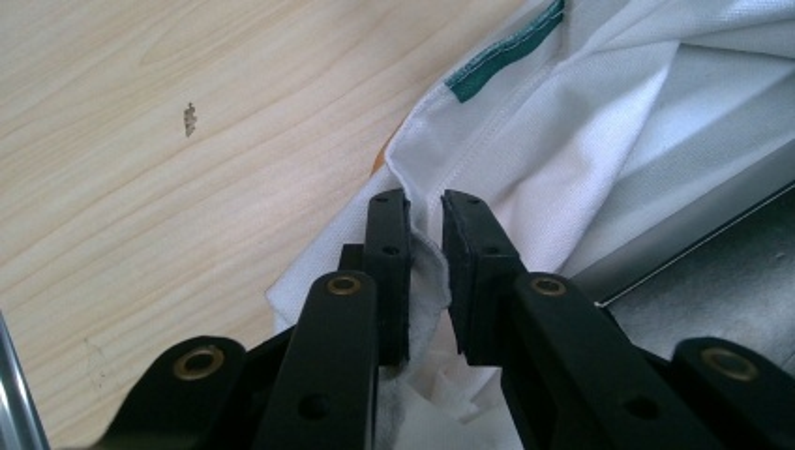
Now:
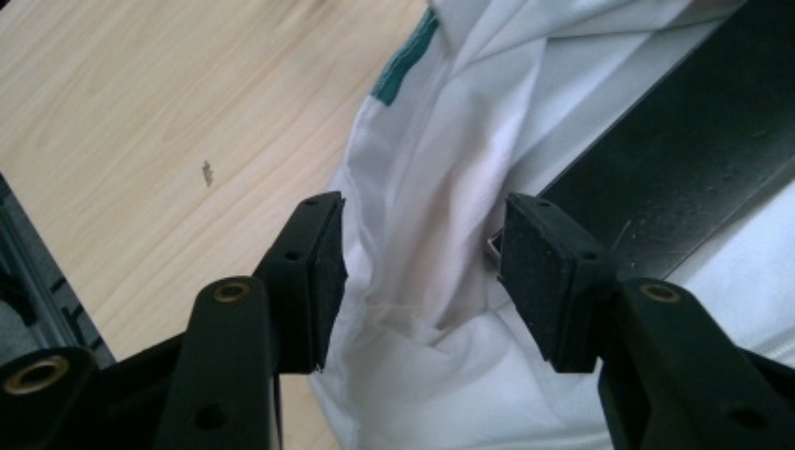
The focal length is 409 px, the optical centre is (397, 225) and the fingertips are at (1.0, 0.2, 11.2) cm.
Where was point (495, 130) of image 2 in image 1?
[597, 143]
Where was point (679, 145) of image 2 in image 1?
out of view
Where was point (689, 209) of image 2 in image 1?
out of view
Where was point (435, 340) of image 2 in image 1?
[468, 416]
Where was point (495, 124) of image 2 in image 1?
[596, 136]
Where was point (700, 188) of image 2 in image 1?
out of view
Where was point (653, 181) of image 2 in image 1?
out of view
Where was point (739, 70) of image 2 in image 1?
out of view
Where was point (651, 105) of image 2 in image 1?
out of view
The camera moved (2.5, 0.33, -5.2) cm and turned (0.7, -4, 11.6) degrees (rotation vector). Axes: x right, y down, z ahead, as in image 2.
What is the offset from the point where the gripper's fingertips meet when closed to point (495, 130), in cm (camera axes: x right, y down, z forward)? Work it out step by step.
Same point in image 1: (597, 143)
Lens distortion: small
With the camera's turn undone = (597, 143) rotated by (-0.7, 4, -11.6) degrees = (612, 103)
Parallax in x = 612 - 495 = 117 px
Pixels from centre = 612 - 397 = 215 px
Depth = (focal length · move right - pixels from centre · move ahead) / parallax = (409 · 2.5 - 215 · (-5.2)) / 117 = (1022.5 - (-1118)) / 117 = 2140.5 / 117 = 18.3 cm
Right of the camera = (x - centre x) · depth / focal length = (495 - 397) · 18.3 / 409 = 4.4 cm
Down from the camera = (y - centre y) · depth / focal length = (130 - 225) · 18.3 / 409 = -4.3 cm
From the fingertips = (right, down, depth) - fingertips = (4.4, -4.3, 18.3) - (1.0, 0.2, 11.2) = (3.4, -4.5, 7.1) cm
If I closed now, would that point be between the fingertips? no
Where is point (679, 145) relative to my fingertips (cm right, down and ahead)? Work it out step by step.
Same point in image 1: out of view, so can't triangulate
Depth ≈ 13.8 cm
Right of the camera = (x - centre x) · depth / focal length = (679 - 397) · 13.8 / 409 = 9.5 cm
Down from the camera = (y - centre y) · depth / focal length = (145 - 225) · 13.8 / 409 = -2.7 cm
From the fingertips = (right, down, depth) - fingertips = (9.5, -2.7, 13.8) - (1.0, 0.2, 11.2) = (8.5, -2.9, 2.6) cm
If I closed now, would that point be between the fingertips? no
